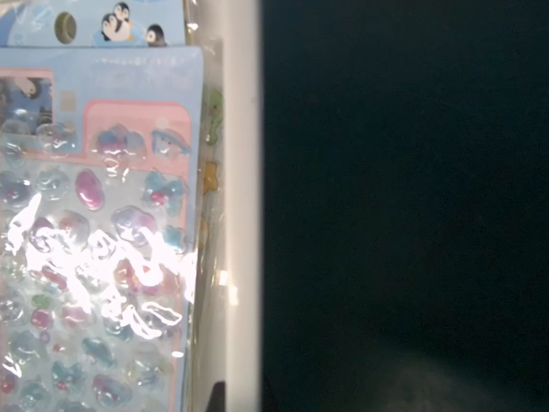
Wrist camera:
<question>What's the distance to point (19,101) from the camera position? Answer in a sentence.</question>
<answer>In camera coordinates, point (19,101) has a depth of 4.1 in.</answer>
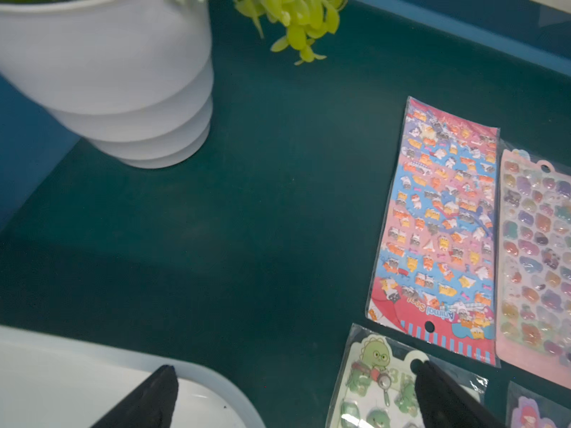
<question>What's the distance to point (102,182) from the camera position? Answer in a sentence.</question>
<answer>In camera coordinates, point (102,182) has a depth of 7.7 in.</answer>
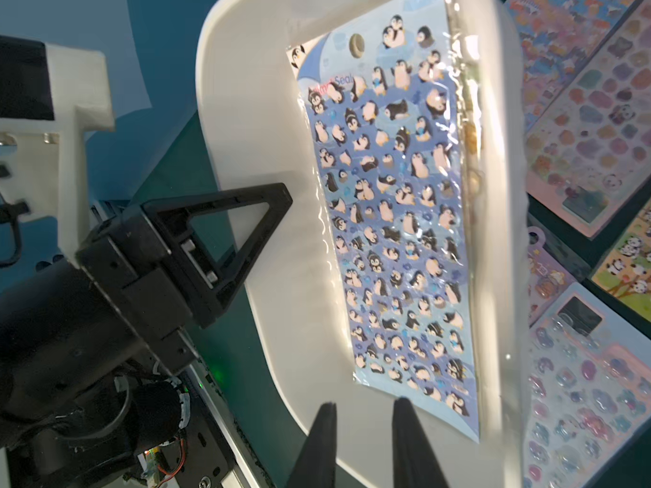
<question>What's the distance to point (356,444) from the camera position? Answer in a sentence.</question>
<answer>In camera coordinates, point (356,444) has a depth of 7.9 in.</answer>
